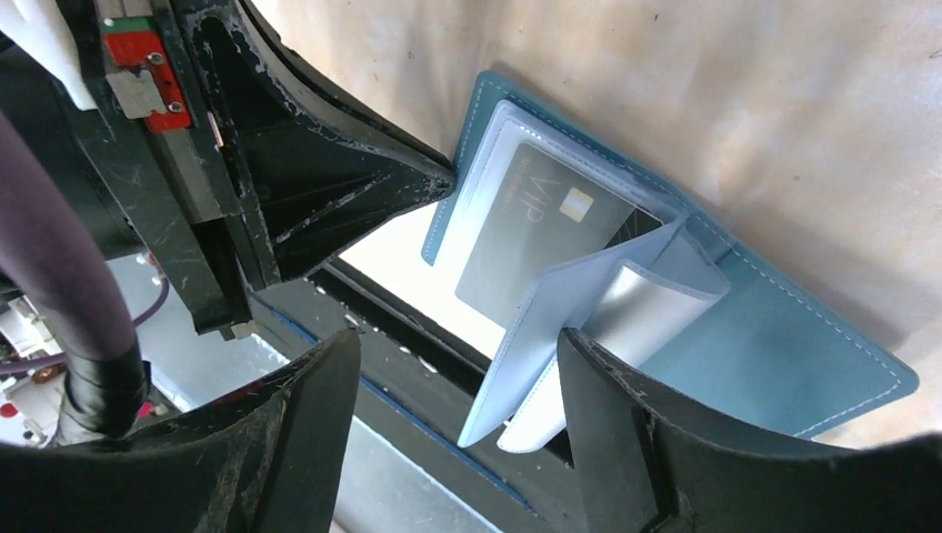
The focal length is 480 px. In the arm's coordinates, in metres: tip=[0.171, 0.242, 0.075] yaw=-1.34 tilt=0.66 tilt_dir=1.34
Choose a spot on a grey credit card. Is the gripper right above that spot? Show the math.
Grey credit card: at (558, 219)
Spot straight below the gripper: (542, 256)
Error right in the picture ≈ 0.004 m
Error up in the picture ≈ 0.018 m
Picture right, in the arm's axes = (cos(yaw), sin(yaw)) = (cos(-1.34), sin(-1.34)) = (0.229, -0.973)
Picture up, in the arm's axes = (-sin(yaw), cos(yaw)) = (0.973, 0.229)
Move = error right * picture right + error up * picture up = 0.004 * (0.229, -0.973) + 0.018 * (0.973, 0.229) = (0.018, 0.000) m
Goal = tip + move = (0.171, 0.242) + (0.018, 0.000) = (0.189, 0.242) m
Distance to move = sqrt(0.018^2 + 0.000^2) = 0.018 m
Lined up (within 0.02 m)? 0.018 < 0.02, so yes
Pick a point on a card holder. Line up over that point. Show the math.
Card holder: at (767, 360)
Spot straight below the gripper: (542, 256)
Error right in the picture ≈ 0.082 m
Error up in the picture ≈ -0.012 m
Picture right, in the arm's axes = (cos(yaw), sin(yaw)) = (cos(-1.34), sin(-1.34)) = (0.229, -0.973)
Picture up, in the arm's axes = (-sin(yaw), cos(yaw)) = (0.973, 0.229)
Move = error right * picture right + error up * picture up = 0.082 * (0.229, -0.973) + (-0.012) * (0.973, 0.229) = (0.007, -0.083) m
Goal = tip + move = (0.171, 0.242) + (0.007, -0.083) = (0.178, 0.159) m
Distance to move = sqrt(0.007^2 + (-0.083)^2) = 0.083 m
Already lined up (within 0.02 m)? 0.083 >= 0.02, so no
